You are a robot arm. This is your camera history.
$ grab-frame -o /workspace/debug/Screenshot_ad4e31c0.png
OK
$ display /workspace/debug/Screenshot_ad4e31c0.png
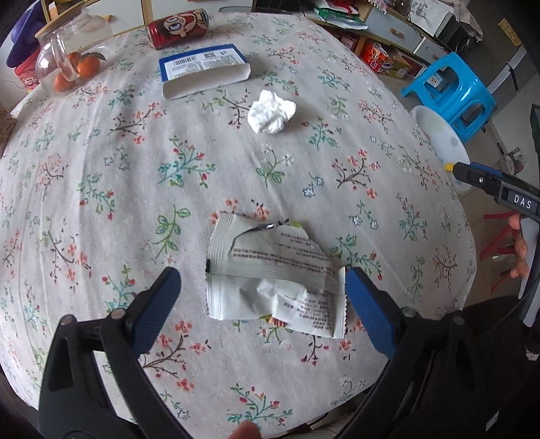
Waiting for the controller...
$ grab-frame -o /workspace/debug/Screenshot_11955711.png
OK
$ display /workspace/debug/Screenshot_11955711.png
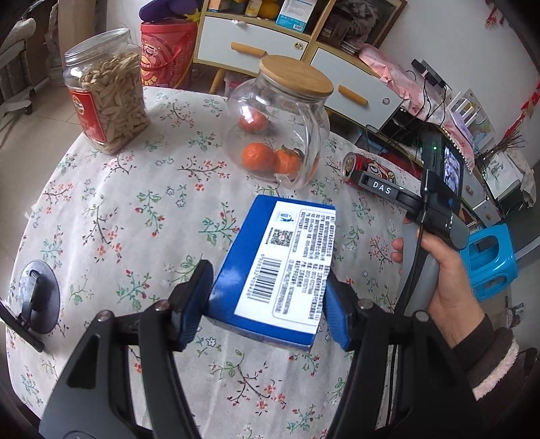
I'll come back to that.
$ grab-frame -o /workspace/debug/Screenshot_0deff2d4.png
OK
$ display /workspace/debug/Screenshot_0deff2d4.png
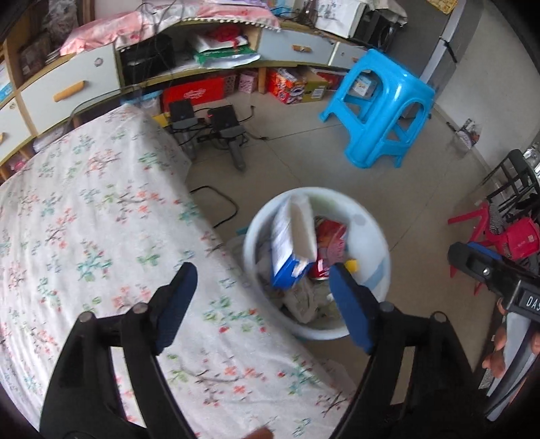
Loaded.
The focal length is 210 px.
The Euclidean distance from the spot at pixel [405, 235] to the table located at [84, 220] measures 35.9 in.
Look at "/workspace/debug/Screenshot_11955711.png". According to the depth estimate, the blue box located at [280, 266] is 4.2 in from the camera.
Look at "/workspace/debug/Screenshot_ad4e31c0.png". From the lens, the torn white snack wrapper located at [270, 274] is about 4.6 in away.
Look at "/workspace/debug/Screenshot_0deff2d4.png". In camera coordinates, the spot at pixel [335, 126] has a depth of 36.5 in.
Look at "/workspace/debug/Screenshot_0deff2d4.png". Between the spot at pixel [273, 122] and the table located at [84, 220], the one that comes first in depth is the table located at [84, 220].
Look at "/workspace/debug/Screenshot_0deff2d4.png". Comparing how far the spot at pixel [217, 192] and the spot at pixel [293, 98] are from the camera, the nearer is the spot at pixel [217, 192].
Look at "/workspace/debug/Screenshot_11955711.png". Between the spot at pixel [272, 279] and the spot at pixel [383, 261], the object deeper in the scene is the spot at pixel [383, 261].
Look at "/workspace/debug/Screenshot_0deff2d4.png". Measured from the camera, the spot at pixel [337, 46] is 31.4 in away.
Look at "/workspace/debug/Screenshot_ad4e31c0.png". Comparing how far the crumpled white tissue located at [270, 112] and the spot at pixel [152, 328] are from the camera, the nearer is the spot at pixel [152, 328].
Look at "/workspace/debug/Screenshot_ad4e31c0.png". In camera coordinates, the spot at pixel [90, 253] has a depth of 4.5 in.
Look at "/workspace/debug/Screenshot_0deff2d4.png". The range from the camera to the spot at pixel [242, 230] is 22.0 in.
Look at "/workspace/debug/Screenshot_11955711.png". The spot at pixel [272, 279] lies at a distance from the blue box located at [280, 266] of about 0.3 in.
